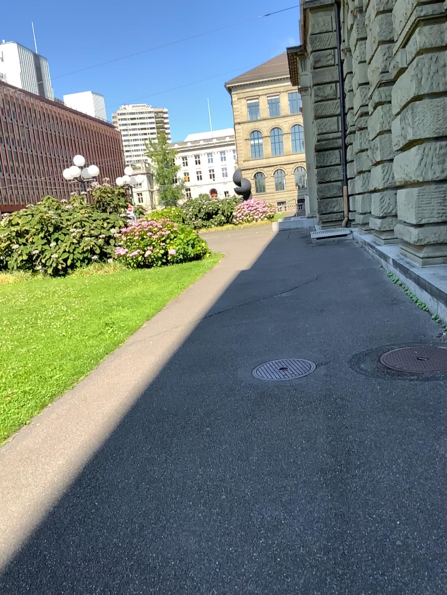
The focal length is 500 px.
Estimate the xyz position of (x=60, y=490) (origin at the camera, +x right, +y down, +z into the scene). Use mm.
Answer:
(-923, 1138, 2822)

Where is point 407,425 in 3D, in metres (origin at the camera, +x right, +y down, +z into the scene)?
(1.15, 0.84, 3.08)

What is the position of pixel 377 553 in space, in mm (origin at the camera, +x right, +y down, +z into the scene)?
(632, 1074, 2025)

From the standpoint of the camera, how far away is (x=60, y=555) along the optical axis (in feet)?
7.49

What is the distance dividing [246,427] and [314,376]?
3.38 ft

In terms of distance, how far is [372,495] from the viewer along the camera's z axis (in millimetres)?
2410

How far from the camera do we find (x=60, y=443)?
11.2ft

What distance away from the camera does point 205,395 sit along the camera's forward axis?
4.02 meters

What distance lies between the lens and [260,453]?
298 cm

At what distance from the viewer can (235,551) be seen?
2164 mm

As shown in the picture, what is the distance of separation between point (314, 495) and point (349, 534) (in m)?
0.34

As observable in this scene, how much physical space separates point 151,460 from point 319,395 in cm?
139

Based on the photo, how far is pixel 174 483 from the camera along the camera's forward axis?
275cm

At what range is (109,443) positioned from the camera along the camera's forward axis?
3312 mm

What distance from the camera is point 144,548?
88.8 inches

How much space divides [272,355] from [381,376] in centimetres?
120
